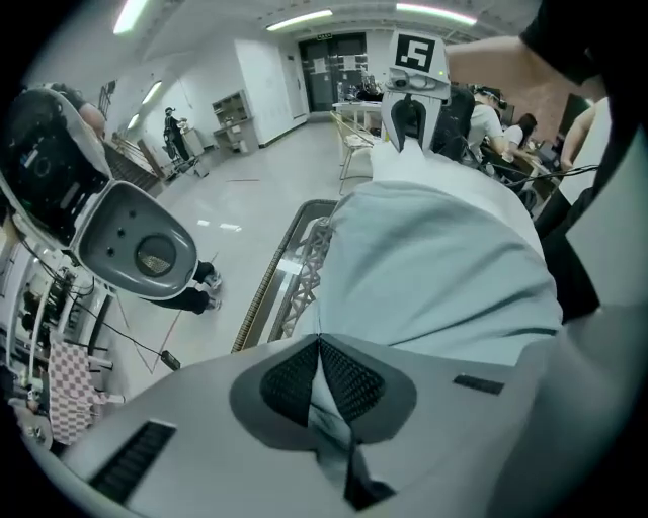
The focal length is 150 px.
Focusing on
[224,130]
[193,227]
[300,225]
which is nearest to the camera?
[300,225]

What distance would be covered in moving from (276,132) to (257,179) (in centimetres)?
214.1

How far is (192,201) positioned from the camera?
6.349 ft

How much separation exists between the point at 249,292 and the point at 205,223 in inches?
48.24

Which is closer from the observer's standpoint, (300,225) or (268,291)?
(268,291)

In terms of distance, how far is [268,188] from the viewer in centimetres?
173.4

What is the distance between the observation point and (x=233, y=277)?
1083 millimetres

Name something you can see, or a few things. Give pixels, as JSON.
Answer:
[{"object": "pillowcase", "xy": [435, 264]}]

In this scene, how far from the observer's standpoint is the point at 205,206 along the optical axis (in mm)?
1762

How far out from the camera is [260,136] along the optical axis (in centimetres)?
261.2

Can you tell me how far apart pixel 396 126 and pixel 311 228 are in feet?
0.874

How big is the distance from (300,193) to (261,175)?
0.905 meters

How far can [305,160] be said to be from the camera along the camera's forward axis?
2093mm

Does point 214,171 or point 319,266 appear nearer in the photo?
point 319,266

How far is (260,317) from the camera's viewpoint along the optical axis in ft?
0.812

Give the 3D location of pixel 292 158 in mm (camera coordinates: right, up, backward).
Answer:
(-461, 1651, -2204)

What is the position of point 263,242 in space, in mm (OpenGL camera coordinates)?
(-480, 144, -1246)

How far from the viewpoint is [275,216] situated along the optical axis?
141.5cm
